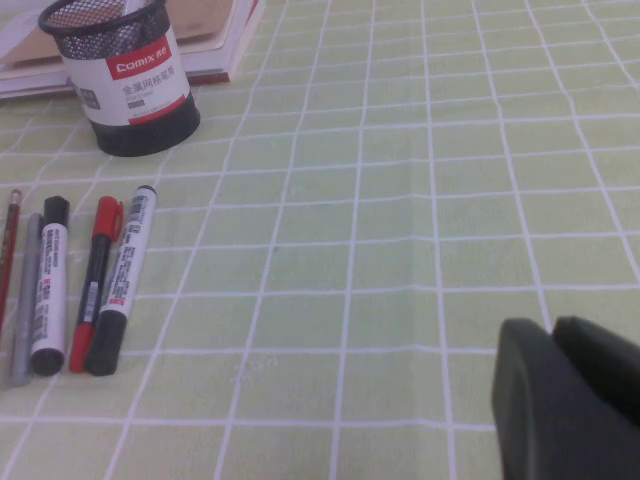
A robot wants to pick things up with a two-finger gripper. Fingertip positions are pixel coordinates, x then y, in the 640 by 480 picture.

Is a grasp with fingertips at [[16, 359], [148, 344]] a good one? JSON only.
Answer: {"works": false, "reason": "slips"}

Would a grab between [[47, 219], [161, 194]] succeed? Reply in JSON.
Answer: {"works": false, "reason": "off_balance"}

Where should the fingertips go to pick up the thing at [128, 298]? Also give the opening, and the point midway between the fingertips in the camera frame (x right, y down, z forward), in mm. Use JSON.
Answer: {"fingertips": [[26, 286], [163, 262]], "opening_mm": 81, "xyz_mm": [-127, 16, 356]}

